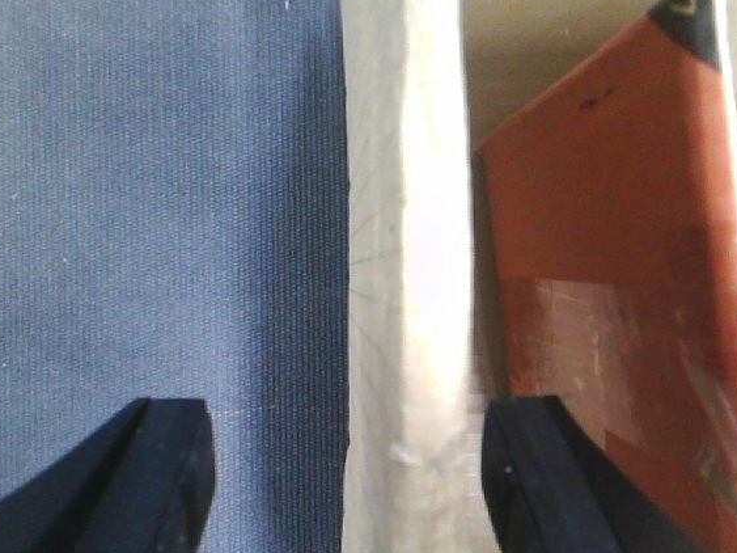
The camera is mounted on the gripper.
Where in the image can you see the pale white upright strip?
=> <403, 229>
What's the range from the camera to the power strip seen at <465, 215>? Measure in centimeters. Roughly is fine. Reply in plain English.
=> I can't tell, because I don't see any power strip.
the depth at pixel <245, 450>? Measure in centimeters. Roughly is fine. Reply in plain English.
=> 26 cm.
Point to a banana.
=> I can't find the banana in this picture.
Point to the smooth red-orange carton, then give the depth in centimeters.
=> <606, 257>, 15 cm
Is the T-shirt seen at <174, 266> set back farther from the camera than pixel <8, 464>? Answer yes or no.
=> I can't find the T-shirt in this picture.
